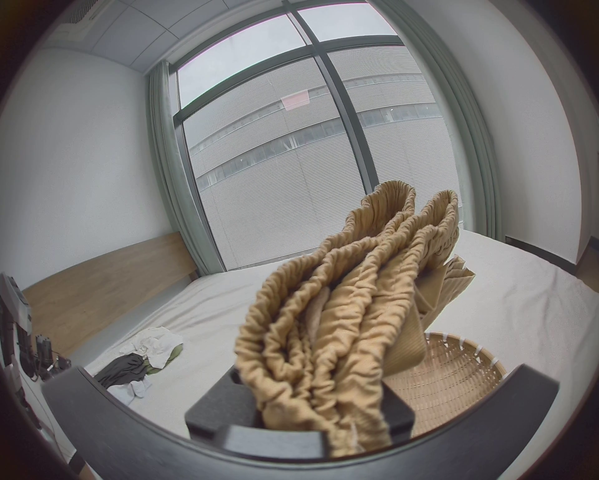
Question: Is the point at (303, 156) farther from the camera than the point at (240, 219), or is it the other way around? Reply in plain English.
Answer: Measured from the camera, the farther of the point at (303, 156) and the point at (240, 219) is the point at (240, 219).

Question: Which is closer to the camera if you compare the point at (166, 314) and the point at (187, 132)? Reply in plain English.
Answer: Comparing how far the point at (166, 314) and the point at (187, 132) are from the camera, the nearer is the point at (166, 314).

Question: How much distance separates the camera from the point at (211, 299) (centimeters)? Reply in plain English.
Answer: In camera coordinates, the point at (211, 299) has a depth of 80.4 cm.

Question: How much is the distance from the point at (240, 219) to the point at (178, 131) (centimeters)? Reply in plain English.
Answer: The Euclidean distance from the point at (240, 219) to the point at (178, 131) measures 112.2 cm.

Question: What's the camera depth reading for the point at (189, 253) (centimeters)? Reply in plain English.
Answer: The point at (189, 253) lies at roughly 130.5 cm from the camera.

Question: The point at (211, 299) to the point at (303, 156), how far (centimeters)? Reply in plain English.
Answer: The straight-line distance between the point at (211, 299) and the point at (303, 156) is 111.9 cm.

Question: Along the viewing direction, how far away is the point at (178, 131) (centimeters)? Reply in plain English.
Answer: Measured from the camera, the point at (178, 131) is 116.0 cm away.

